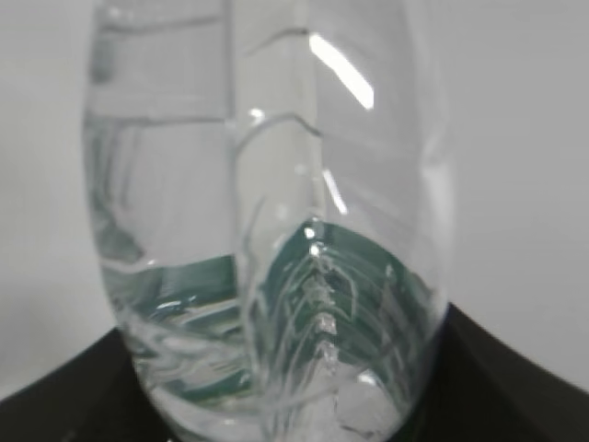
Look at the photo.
- point (63,34) to point (67,421) straight line (meters): 0.207
- nearer item, point (66,106) vs point (92,395): point (92,395)
- point (67,421) depth value (meters): 0.063
